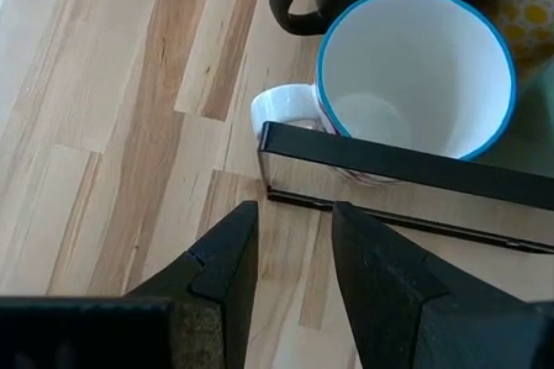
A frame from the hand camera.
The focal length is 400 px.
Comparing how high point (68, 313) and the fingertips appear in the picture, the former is lower.
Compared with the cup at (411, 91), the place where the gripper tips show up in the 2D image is lower.
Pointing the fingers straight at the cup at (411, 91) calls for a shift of 3.0 inches right and 0.3 inches up.
